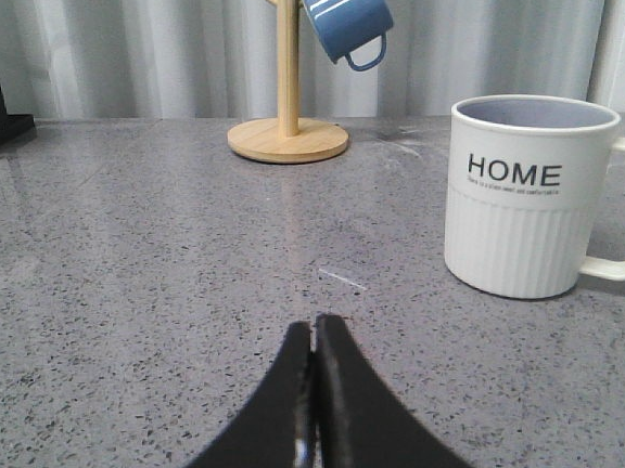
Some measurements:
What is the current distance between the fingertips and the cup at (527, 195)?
It measures 19.1 cm.
